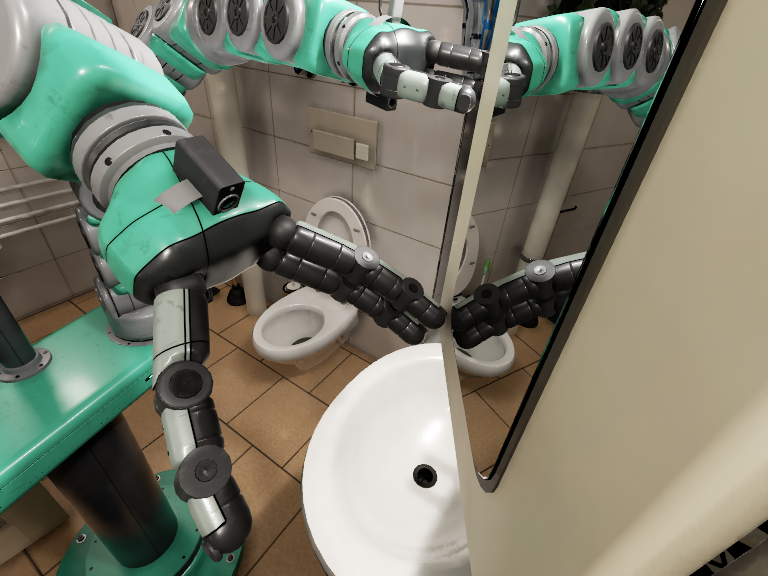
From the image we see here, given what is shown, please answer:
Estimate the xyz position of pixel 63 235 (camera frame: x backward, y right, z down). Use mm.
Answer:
(-2101, -1775, -291)

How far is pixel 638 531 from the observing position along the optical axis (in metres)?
0.063

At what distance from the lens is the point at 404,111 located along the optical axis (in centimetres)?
130.3

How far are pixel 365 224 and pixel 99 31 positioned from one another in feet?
4.536

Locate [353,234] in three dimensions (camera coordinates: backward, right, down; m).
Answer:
(-1.594, -0.128, -0.225)

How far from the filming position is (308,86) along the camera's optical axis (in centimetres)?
147.7

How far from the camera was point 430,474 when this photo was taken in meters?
0.803

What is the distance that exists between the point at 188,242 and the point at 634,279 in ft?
0.555

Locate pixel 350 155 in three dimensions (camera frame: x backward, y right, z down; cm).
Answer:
(-148.4, -13.1, -51.8)

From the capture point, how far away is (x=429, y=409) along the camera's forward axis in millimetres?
882

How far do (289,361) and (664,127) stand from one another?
5.219ft

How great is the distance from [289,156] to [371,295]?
1629 millimetres

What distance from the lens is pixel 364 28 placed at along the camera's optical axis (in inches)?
12.91

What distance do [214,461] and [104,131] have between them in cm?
15.9

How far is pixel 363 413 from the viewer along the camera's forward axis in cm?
79.2

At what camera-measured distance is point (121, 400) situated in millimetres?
757

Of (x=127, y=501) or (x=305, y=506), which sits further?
(x=127, y=501)

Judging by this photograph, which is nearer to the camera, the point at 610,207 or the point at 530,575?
the point at 610,207

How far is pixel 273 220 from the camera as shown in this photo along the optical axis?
205 mm

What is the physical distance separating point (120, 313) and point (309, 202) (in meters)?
1.088

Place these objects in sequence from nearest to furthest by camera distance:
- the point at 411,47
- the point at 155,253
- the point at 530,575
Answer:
the point at 530,575
the point at 155,253
the point at 411,47

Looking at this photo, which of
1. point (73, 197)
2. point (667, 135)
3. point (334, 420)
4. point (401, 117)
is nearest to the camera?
point (667, 135)

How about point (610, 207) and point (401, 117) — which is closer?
point (610, 207)
